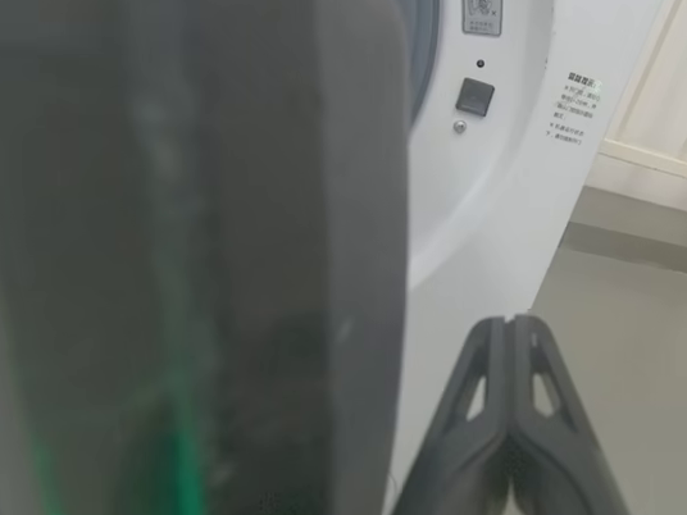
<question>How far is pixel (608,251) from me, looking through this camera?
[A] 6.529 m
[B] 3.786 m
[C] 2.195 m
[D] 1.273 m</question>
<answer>D</answer>
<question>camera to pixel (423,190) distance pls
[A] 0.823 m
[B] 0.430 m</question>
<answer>B</answer>
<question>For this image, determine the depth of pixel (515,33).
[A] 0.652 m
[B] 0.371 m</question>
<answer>B</answer>
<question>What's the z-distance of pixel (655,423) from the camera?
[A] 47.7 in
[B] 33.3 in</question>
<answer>B</answer>
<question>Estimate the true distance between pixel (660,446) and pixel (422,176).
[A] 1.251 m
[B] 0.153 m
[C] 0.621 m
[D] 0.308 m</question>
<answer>C</answer>
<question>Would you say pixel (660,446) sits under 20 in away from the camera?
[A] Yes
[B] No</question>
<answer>B</answer>
